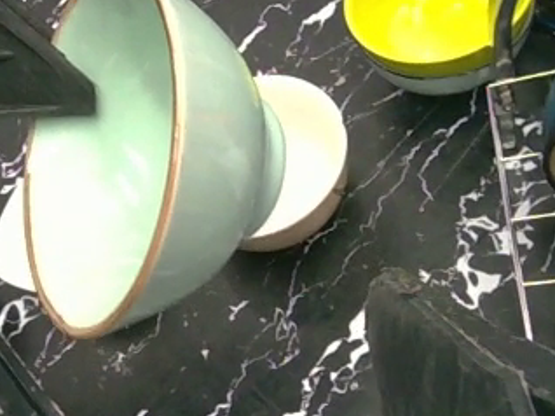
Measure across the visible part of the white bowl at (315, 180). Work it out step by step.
Physical size: about 10.6 cm
Endpoints: (290, 246), (305, 80)
Size in the image = sqrt((305 - 290)^2 + (246 - 80)^2) = 167 px
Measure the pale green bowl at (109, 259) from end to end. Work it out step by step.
Physical size: about 9.6 cm
Endpoints: (111, 332), (194, 6)
Size in the image = sqrt((194 - 111)^2 + (332 - 6)^2) = 336 px
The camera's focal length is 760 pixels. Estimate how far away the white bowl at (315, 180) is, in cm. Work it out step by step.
Distance = focal length * physical size / size in the image = 760 * 10.6 / 167 = 48.2 cm
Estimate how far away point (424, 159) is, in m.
0.49
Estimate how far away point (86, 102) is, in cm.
28.4
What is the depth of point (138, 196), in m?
0.28
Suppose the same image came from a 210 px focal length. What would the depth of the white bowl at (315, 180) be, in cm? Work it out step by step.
Distance = focal length * physical size / size in the image = 210 * 10.6 / 167 = 13.3 cm
